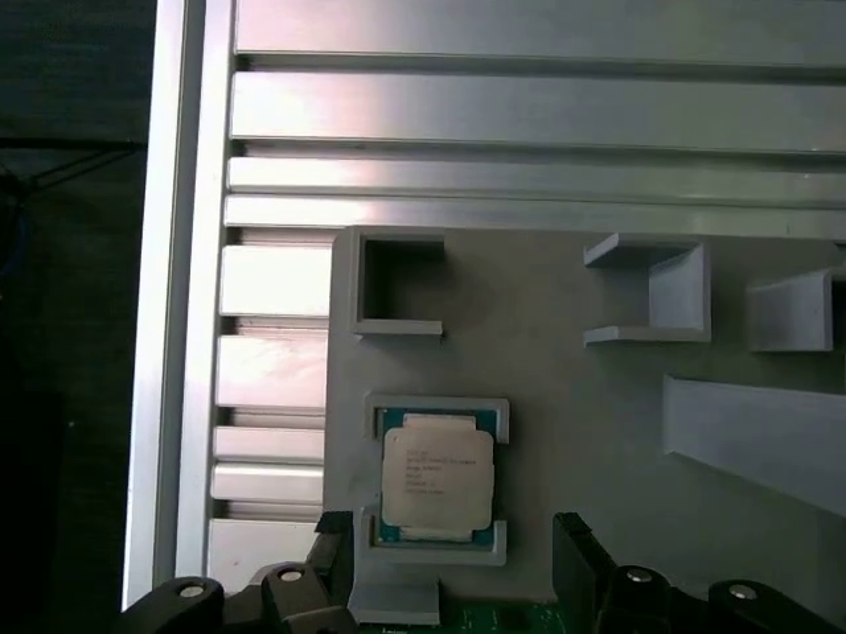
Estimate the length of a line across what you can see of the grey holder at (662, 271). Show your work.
Physical size ≈ 3.7 cm
Opposite edges: (646, 235), (648, 340)
Size in pixels = √((648 − 646)² + (340 − 235)²) = 105 px
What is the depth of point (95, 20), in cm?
113.9
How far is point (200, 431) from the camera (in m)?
0.228
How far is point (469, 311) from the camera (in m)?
0.222
